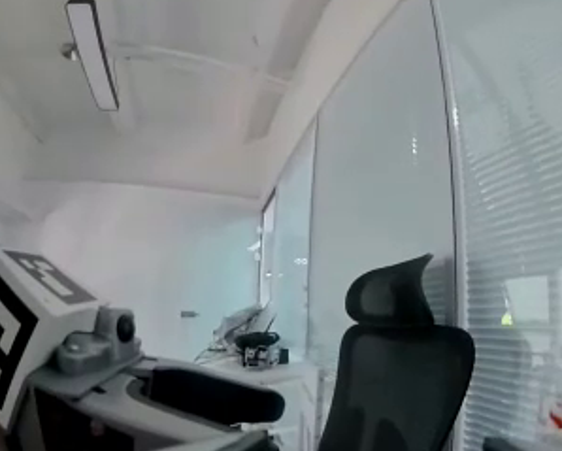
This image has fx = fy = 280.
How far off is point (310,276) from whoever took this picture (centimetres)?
~163.9 centimetres
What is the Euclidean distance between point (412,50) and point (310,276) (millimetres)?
~1215 millimetres
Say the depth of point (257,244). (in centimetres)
~351.7 centimetres
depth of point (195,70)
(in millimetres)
~2838 millimetres
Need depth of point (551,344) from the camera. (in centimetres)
~31.9 centimetres
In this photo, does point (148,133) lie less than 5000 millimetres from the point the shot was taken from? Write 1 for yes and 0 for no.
1
